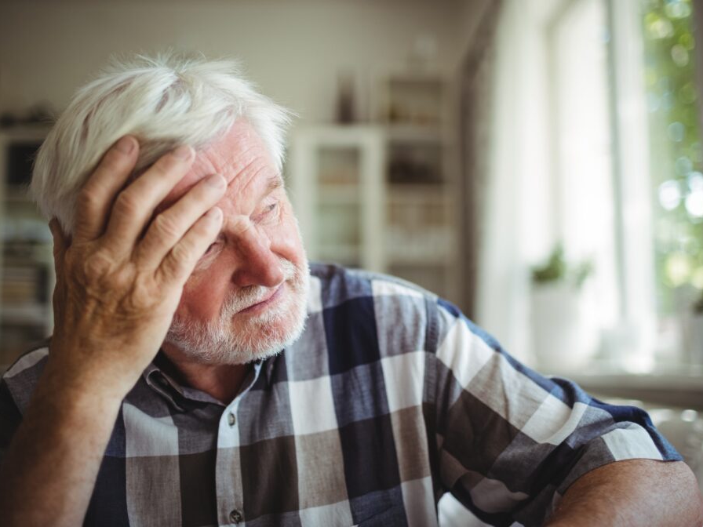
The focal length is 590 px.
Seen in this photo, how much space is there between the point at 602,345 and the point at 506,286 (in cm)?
80

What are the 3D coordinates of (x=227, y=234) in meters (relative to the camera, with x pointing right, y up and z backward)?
(-0.18, 0.04, -0.87)

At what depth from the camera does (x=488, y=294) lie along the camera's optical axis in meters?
3.35

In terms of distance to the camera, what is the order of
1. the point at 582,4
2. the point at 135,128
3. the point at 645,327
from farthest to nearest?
the point at 582,4, the point at 645,327, the point at 135,128

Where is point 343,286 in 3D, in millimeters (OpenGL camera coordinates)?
(-15, -43, -1098)

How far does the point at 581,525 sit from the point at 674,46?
2.15m

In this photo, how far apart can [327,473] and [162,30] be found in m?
4.75

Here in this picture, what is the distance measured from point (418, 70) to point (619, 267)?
7.92ft

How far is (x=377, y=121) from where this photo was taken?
177 inches

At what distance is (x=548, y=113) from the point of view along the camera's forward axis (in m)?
3.48

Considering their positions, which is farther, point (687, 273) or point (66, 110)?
point (687, 273)

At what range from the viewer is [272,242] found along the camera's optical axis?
917mm

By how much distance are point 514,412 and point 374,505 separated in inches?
10.5

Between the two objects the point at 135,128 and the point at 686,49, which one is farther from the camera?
the point at 686,49

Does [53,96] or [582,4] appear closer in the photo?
[582,4]

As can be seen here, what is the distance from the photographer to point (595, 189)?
9.93ft

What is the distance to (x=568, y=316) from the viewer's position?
8.78 ft

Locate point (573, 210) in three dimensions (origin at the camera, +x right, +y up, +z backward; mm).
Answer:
(1238, 296, -3286)

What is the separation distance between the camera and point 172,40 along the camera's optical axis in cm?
485

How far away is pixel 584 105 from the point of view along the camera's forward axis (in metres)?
3.14

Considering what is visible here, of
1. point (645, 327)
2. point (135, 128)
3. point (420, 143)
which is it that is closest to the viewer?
point (135, 128)

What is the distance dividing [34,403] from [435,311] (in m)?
0.62

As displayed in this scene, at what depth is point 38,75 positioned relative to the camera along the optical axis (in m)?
4.80
